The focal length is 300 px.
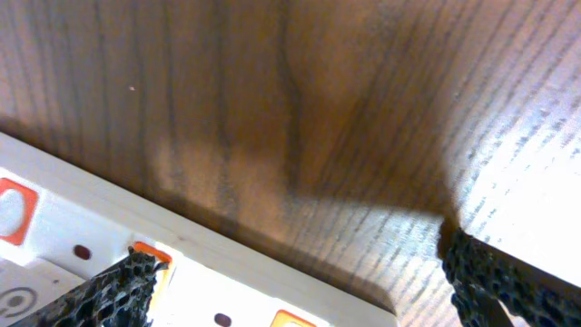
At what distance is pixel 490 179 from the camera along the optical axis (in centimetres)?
8.6

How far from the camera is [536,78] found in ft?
0.24

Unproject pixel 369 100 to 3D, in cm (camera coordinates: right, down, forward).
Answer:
(2.3, -1.8, 8.5)

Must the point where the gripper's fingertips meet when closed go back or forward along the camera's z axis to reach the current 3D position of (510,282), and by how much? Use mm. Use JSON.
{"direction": "back", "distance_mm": 28}

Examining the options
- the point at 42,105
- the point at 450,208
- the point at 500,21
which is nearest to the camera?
the point at 500,21

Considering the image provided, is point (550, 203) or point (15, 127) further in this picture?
point (15, 127)

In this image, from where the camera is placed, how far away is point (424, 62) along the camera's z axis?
0.256 feet

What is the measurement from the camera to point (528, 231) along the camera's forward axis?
0.291 ft

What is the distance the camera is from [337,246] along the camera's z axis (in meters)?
0.11

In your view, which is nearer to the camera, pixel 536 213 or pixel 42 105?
pixel 536 213

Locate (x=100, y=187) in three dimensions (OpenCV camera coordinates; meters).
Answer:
(-0.072, 0.010, 0.112)

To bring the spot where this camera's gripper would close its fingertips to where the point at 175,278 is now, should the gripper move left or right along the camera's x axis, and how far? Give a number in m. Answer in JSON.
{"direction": "left", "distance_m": 0.039}

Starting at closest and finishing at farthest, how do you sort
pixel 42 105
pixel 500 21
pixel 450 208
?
pixel 500 21
pixel 450 208
pixel 42 105

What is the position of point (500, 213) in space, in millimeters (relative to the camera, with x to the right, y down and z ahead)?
(65, 15, 89)

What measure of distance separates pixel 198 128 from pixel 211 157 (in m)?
0.01

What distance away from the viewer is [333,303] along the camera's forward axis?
0.345ft

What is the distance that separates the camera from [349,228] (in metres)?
0.10

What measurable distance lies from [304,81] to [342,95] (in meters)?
0.01

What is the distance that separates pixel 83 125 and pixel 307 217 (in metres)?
0.09

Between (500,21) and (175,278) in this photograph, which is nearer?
(500,21)

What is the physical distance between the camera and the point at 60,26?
98 mm

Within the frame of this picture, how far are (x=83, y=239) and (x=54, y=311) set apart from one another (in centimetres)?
4.5

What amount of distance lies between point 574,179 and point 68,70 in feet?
0.54

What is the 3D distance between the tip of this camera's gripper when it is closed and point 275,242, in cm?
1.8

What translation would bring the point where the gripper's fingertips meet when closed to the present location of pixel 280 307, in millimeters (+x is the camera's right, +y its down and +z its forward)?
(-2, 14, 4)

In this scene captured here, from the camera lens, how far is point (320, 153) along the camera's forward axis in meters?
0.10

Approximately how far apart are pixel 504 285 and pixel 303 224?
5.9 centimetres
